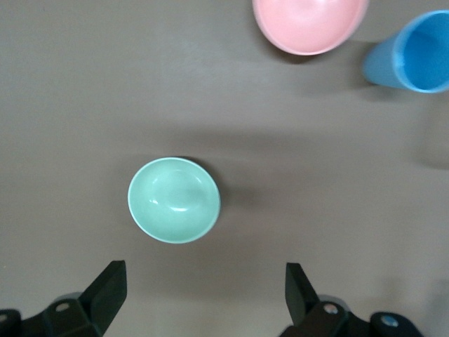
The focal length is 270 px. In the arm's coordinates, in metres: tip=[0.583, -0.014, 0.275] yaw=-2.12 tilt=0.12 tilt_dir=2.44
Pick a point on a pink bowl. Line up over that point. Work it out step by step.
Pink bowl: pixel (303, 27)
Going straight down, the gripper lands at: (220, 165)
Error right in the picture ≈ 0.118 m
Error up in the picture ≈ 0.199 m
Picture right, in the arm's axes = (cos(yaw), sin(yaw)) = (cos(-2.12), sin(-2.12)) = (-0.522, -0.853)
Picture up, in the arm's axes = (-sin(yaw), cos(yaw)) = (0.853, -0.522)
Move = error right * picture right + error up * picture up = 0.118 * (-0.522, -0.853) + 0.199 * (0.853, -0.522) = (0.108, -0.205) m
Goal = tip + move = (0.583, -0.014) + (0.108, -0.205) = (0.691, -0.219) m
Distance to move = sqrt(0.108^2 + (-0.205)^2) = 0.232 m
Lined up already (within 0.02 m)? 0.232 >= 0.02, so no
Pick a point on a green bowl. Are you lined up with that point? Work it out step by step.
Green bowl: pixel (173, 196)
Going straight down, the gripper lands at: (220, 165)
Error right in the picture ≈ -0.078 m
Error up in the picture ≈ -0.048 m
Picture right, in the arm's axes = (cos(yaw), sin(yaw)) = (cos(-2.12), sin(-2.12)) = (-0.522, -0.853)
Picture up, in the arm's axes = (-sin(yaw), cos(yaw)) = (0.853, -0.522)
Move = error right * picture right + error up * picture up = -0.078 * (-0.522, -0.853) + (-0.048) * (0.853, -0.522) = (0.000, 0.092) m
Goal = tip + move = (0.583, -0.014) + (0.000, 0.092) = (0.583, 0.078) m
Distance to move = sqrt(0.000^2 + 0.092^2) = 0.092 m
Lined up (within 0.02 m)? 0.092 >= 0.02, so no
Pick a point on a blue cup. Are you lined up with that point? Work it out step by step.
Blue cup: pixel (410, 61)
Going straight down, the gripper lands at: (220, 165)
Error right in the picture ≈ 0.267 m
Error up in the picture ≈ 0.152 m
Picture right, in the arm's axes = (cos(yaw), sin(yaw)) = (cos(-2.12), sin(-2.12)) = (-0.522, -0.853)
Picture up, in the arm's axes = (-sin(yaw), cos(yaw)) = (0.853, -0.522)
Move = error right * picture right + error up * picture up = 0.267 * (-0.522, -0.853) + 0.152 * (0.853, -0.522) = (-0.010, -0.307) m
Goal = tip + move = (0.583, -0.014) + (-0.010, -0.307) = (0.573, -0.321) m
Distance to move = sqrt((-0.010)^2 + (-0.307)^2) = 0.307 m
Lined up (within 0.02 m)? 0.307 >= 0.02, so no
